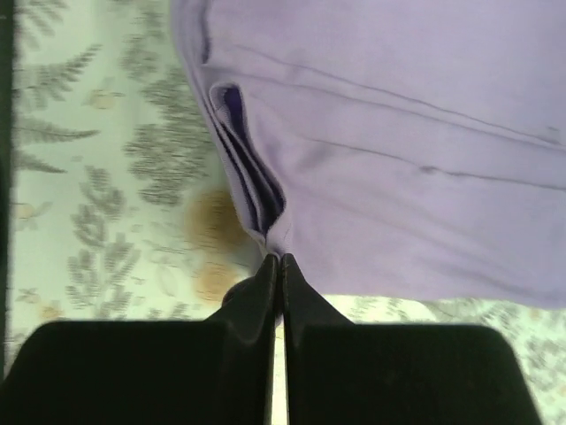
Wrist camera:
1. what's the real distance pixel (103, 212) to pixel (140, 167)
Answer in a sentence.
A string stretched from pixel (103, 212) to pixel (140, 167) would measure 3.3 cm.
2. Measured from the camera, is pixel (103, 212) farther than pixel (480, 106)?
Nope.
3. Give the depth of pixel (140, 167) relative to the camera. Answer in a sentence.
From the lens, pixel (140, 167) is about 19.6 cm away.
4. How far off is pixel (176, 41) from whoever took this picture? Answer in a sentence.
The camera sees pixel (176, 41) at a depth of 18.4 cm.
